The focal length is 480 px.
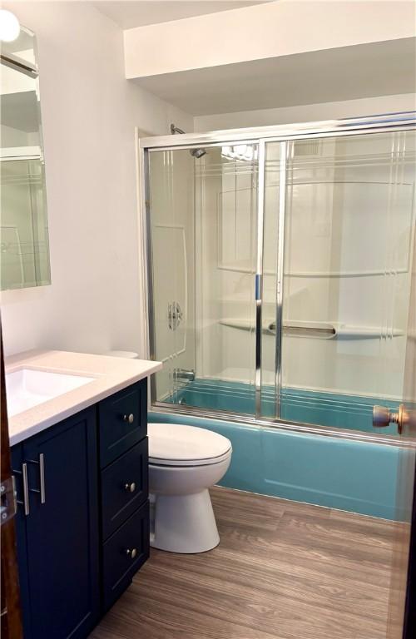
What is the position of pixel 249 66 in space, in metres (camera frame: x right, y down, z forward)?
(0.20, -1.25, 2.38)

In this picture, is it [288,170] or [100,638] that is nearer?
[100,638]

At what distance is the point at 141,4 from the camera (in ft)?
7.30

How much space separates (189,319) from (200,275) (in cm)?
31

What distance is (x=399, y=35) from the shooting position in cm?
207

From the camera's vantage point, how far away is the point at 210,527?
2.10 metres

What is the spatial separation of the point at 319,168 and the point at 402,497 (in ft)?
7.97

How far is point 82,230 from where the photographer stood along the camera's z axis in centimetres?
223

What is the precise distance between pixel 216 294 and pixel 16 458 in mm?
2221

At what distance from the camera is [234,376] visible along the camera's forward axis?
10.6ft

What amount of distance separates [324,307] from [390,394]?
2.29 ft

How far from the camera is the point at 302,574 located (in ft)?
6.35

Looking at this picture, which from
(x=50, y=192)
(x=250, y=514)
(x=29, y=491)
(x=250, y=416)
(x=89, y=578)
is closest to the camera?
(x=29, y=491)

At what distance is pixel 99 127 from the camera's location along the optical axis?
232 centimetres

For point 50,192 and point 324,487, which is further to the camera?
point 324,487

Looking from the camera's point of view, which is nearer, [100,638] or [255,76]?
[100,638]

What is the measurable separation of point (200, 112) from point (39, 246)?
6.10 ft

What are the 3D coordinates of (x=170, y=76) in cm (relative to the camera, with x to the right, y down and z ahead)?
(-20, -127, 252)

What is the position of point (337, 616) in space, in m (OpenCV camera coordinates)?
(0.46, 1.06, 1.72)

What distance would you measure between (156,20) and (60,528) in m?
2.32

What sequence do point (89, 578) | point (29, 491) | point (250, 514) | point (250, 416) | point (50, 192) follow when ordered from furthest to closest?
point (250, 416)
point (250, 514)
point (50, 192)
point (89, 578)
point (29, 491)

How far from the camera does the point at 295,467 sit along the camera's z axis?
8.20ft

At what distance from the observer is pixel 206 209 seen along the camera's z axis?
3.24 m
